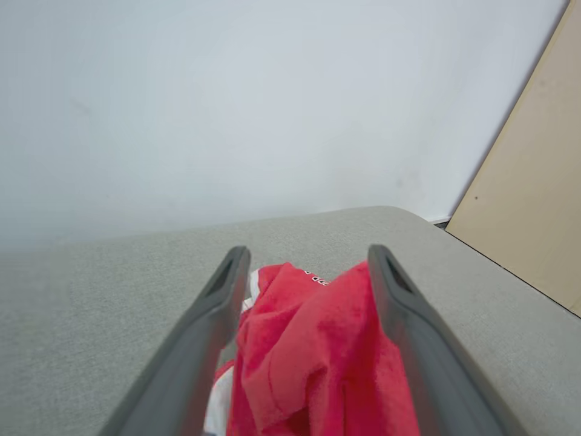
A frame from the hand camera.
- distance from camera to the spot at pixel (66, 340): 0.221 m
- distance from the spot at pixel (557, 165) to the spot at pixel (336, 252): 0.920 m
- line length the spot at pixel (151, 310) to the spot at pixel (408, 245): 0.385 m
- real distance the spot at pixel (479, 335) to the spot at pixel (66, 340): 0.395 m
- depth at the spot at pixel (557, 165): 0.881 m
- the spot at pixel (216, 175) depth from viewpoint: 0.617 m
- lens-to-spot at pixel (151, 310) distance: 0.262 m
